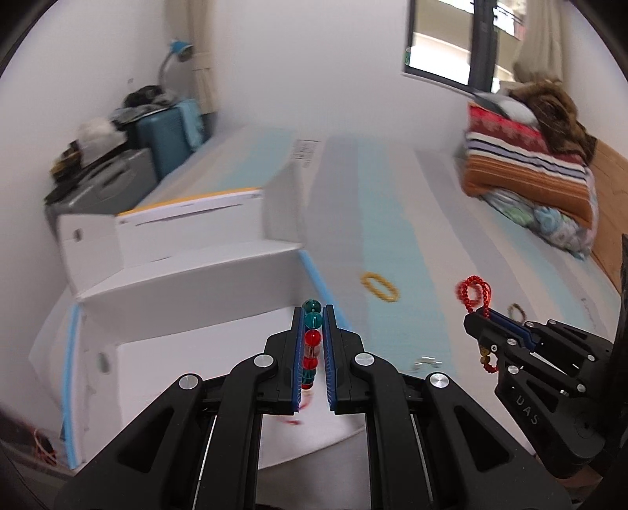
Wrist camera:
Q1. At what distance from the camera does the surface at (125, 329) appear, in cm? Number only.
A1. 27.5

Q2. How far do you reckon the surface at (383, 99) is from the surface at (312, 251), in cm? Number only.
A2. 97.6

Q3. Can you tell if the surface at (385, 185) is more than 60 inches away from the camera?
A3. No

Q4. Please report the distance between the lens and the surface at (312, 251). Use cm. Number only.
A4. 50.4

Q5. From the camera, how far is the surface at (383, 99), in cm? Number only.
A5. 97.5

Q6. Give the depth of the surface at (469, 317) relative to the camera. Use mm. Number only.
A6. 149

